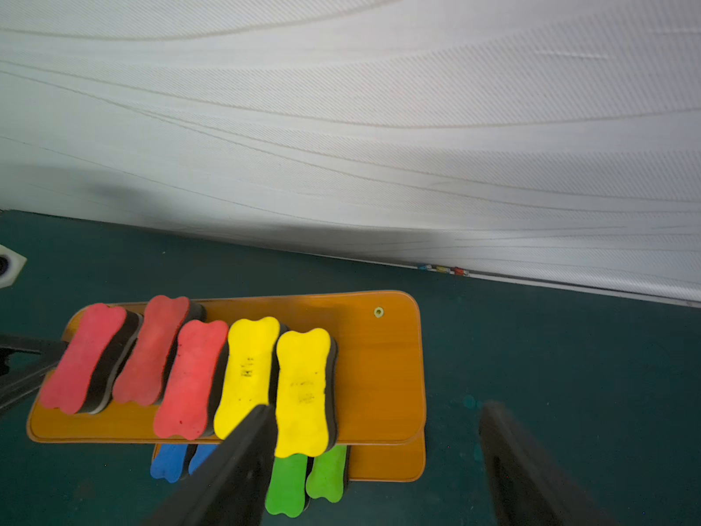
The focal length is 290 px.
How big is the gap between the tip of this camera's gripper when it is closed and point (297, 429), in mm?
105

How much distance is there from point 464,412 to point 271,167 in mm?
320

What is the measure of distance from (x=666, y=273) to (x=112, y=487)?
639 mm

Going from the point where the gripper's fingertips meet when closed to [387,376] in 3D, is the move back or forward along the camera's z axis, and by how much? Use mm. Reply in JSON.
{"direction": "forward", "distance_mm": 106}

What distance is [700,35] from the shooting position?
14.0cm

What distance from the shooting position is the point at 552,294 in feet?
1.147

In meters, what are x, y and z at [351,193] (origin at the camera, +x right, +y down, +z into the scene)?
(0.002, -0.072, 0.321)

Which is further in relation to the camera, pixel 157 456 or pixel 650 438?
pixel 157 456

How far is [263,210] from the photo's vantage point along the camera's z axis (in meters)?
0.383

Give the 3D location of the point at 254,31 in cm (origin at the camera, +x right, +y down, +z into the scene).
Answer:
(-6.7, -15.1, 20.8)

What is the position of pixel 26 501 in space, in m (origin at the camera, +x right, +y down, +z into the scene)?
(-0.363, 0.250, 0.357)

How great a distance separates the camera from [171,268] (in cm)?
46.1

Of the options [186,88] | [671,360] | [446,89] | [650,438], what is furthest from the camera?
[671,360]

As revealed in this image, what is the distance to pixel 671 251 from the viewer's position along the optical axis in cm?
26.5

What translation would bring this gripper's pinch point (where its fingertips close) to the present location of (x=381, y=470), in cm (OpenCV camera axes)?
(2.2, 14.4, 20.3)

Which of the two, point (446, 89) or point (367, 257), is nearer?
point (446, 89)

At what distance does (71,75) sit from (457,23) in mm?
322

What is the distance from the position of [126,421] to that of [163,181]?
26.4 cm

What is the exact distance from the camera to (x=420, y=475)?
0.962ft

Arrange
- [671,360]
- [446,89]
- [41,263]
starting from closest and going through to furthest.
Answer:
[446,89]
[671,360]
[41,263]

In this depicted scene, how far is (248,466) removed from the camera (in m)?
0.080

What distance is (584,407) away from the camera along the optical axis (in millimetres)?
296

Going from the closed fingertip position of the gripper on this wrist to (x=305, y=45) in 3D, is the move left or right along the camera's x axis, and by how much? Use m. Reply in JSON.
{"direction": "left", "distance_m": 0.042}

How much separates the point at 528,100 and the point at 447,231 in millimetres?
159

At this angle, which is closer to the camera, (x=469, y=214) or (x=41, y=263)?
(x=469, y=214)

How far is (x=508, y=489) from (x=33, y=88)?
17.73 inches

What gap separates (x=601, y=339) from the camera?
0.319 meters
